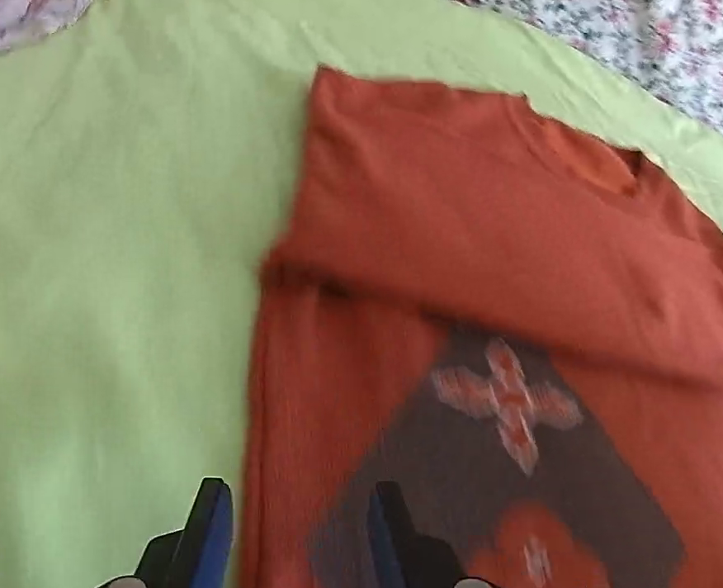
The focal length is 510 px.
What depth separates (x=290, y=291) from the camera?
207mm

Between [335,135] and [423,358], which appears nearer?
[423,358]

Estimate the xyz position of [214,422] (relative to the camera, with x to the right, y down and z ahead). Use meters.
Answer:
(-0.050, 0.043, 0.164)

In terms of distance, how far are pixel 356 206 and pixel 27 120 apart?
20.6 centimetres

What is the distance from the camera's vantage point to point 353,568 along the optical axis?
139 mm

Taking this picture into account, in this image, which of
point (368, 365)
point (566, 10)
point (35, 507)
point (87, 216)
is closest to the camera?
point (35, 507)

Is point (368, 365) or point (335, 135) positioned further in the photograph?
point (335, 135)

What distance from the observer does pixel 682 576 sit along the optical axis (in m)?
0.17

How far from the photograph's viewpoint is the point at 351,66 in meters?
0.38

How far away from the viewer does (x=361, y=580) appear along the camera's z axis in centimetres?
13.7

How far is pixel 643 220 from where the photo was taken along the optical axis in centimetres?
38.5

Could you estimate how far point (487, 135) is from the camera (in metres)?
0.36

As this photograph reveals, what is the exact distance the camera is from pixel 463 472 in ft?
0.57

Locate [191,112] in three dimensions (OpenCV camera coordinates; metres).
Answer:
(-0.101, -0.116, 0.291)

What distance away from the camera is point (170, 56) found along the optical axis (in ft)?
1.08

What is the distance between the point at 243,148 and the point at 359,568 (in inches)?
8.97

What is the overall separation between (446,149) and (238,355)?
0.690 ft

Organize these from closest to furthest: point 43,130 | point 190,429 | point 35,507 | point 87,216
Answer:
point 35,507 → point 190,429 → point 87,216 → point 43,130

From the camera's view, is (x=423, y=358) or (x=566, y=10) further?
(x=566, y=10)

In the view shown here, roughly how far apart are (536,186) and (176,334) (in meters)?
0.27

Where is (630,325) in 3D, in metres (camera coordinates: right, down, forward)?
(0.161, 0.014, 0.275)

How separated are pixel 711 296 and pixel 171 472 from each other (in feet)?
1.37

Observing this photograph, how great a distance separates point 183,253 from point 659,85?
2.043ft
